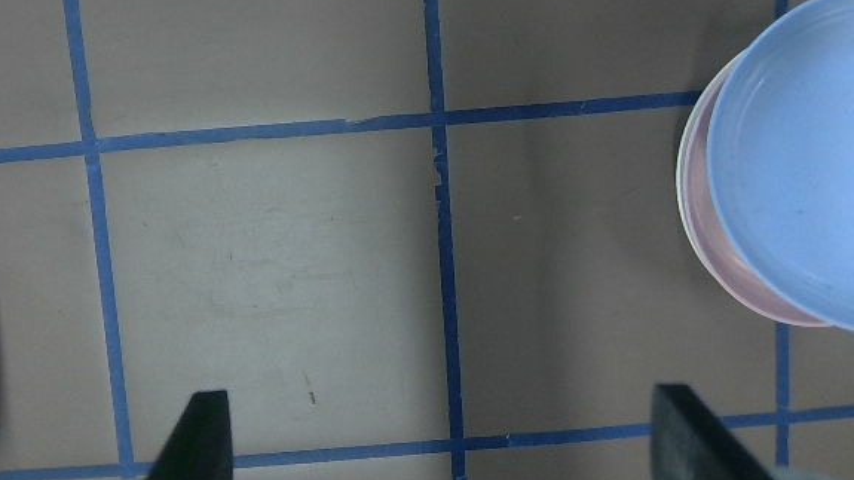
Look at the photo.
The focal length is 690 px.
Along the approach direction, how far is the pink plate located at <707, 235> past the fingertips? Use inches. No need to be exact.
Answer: 12 in.
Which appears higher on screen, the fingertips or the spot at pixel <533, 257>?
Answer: The spot at pixel <533, 257>.
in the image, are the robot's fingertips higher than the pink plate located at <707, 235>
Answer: No.
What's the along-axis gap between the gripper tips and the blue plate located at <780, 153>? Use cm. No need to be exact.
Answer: 32 cm.
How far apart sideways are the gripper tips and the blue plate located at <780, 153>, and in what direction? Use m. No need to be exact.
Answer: 0.26 m right.
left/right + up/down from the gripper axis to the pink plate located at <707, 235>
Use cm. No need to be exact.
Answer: 21 cm right and 3 cm down.
